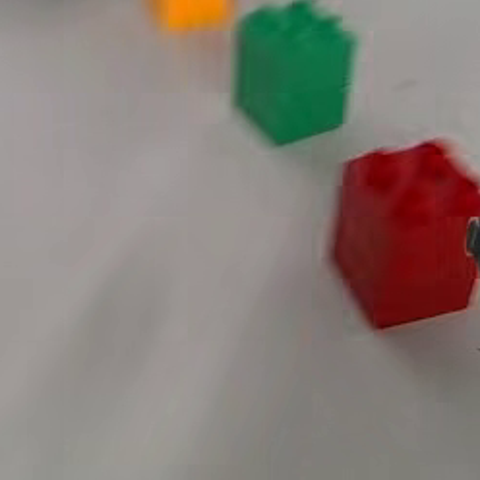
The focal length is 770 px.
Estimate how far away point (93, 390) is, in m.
0.20
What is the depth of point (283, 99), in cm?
26.4
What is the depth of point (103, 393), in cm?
19.6
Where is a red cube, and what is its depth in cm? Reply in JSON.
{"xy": [409, 204], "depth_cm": 19.5}
